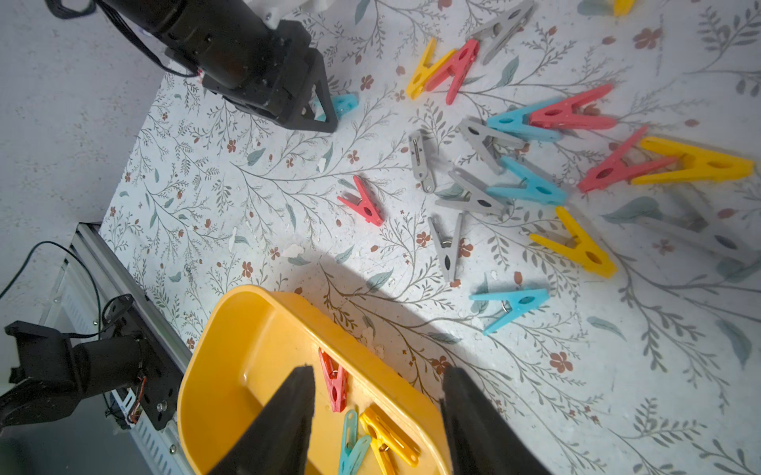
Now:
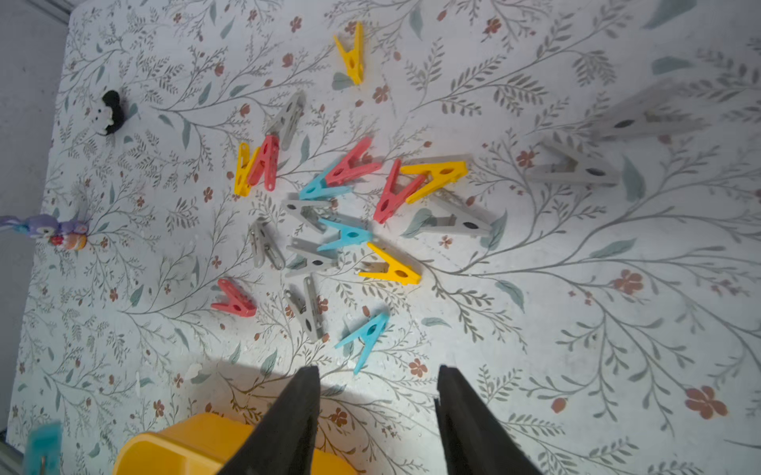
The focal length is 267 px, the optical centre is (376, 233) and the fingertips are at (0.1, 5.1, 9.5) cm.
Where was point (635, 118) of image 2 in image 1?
out of view
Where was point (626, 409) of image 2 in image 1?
out of view
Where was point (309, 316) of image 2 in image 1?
[452, 255]
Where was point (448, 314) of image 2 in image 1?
[628, 325]
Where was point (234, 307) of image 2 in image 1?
[365, 210]
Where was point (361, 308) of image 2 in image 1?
[513, 273]
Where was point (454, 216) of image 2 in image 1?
[702, 221]
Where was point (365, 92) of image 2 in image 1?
[624, 28]
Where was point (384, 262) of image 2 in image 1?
[568, 237]
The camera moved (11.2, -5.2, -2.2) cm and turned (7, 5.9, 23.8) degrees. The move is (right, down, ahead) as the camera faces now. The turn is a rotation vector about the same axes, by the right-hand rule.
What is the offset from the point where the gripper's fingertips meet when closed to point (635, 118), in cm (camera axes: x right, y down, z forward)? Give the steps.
Match in image 1: out of view, so can't triangulate
Depth ≈ 18.6 cm
Right of the camera ≈ 18.1 cm
Down from the camera ≈ -7.5 cm
From the fingertips = (right, down, depth) - fingertips = (18.1, -7.5, 18.6) - (0.1, 5.1, 9.5) = (18.0, -12.6, 9.1) cm
Between the fingers? no
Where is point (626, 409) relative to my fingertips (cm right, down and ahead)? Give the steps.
Match in image 1: out of view, so can't triangulate
Depth ≈ 17.9 cm
Right of the camera ≈ 16.8 cm
Down from the camera ≈ 11.1 cm
From the fingertips = (right, down, depth) - fingertips = (16.8, 11.1, 17.9) - (0.1, 5.1, 9.5) = (16.7, 6.0, 8.4) cm
Between the fingers? no
